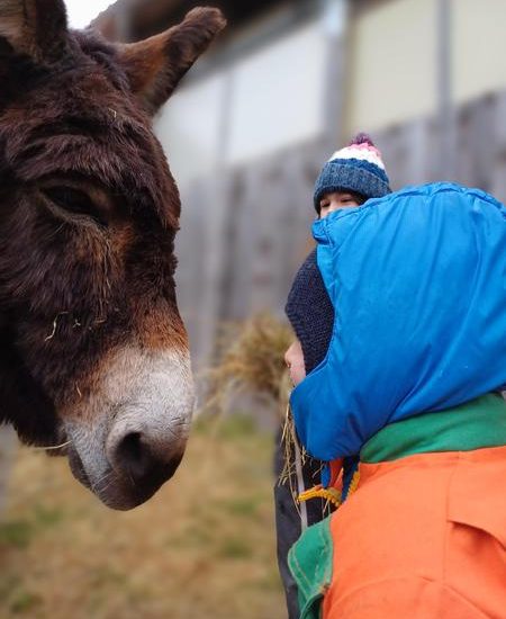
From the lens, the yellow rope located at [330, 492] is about 1292 mm away.
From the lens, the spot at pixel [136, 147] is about 1383 mm away.
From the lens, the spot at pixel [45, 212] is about 1337 mm away.
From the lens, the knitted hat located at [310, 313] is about 1223 mm away.
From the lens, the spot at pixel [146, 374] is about 1306 mm away.
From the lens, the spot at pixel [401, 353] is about 1109 mm away.
